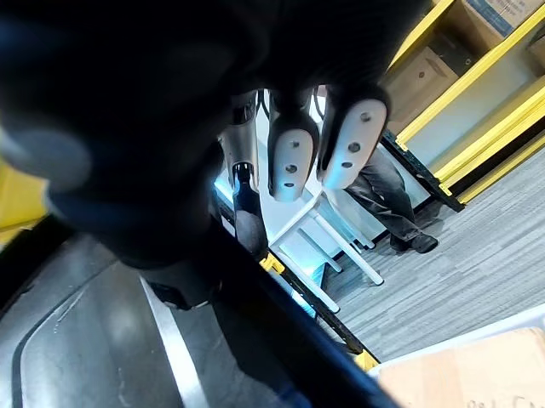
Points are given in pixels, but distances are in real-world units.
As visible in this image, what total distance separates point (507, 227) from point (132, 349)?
144.2 cm

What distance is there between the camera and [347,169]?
10.5 cm

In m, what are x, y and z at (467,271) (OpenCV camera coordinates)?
(0.824, 0.233, 1.054)

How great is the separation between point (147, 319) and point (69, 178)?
0.098 metres

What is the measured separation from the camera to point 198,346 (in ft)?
0.315

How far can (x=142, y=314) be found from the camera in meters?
0.133

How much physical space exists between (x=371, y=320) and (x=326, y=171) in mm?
1359

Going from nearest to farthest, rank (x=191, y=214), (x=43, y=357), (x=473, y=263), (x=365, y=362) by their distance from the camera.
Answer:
1. (x=191, y=214)
2. (x=43, y=357)
3. (x=365, y=362)
4. (x=473, y=263)

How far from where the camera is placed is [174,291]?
0.082 m

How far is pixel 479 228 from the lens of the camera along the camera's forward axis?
122.1 centimetres

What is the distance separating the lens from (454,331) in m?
0.867

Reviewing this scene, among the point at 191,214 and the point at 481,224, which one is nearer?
the point at 191,214

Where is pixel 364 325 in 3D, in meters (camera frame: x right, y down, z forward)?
(0.482, 0.549, 1.270)

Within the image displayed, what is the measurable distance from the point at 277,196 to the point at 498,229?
141.7 centimetres

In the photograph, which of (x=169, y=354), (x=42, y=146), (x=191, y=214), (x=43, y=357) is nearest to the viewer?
(x=42, y=146)

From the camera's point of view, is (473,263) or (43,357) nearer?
(43,357)

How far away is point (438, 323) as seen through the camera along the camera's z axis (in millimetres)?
949

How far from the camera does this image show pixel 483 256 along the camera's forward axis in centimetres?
105.4

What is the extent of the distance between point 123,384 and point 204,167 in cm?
11.8

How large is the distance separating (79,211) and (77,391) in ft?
0.426

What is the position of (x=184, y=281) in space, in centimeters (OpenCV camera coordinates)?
(-2.5, 2.1, 8.0)

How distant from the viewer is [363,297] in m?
1.499

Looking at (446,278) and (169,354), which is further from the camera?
(446,278)
